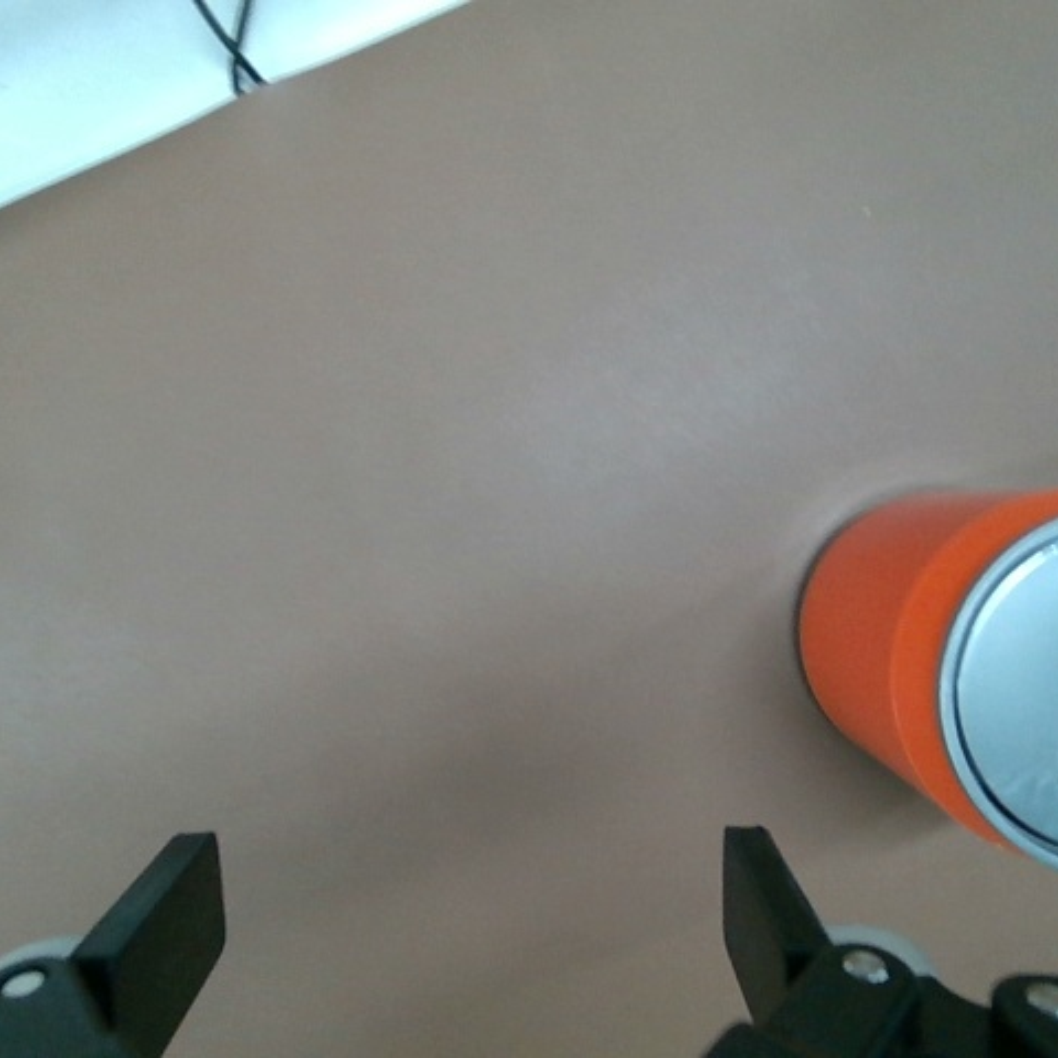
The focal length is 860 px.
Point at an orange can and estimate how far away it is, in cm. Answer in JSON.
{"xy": [997, 640], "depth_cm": 37.1}
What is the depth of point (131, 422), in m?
0.59
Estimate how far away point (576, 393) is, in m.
0.58
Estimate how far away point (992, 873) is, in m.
0.58
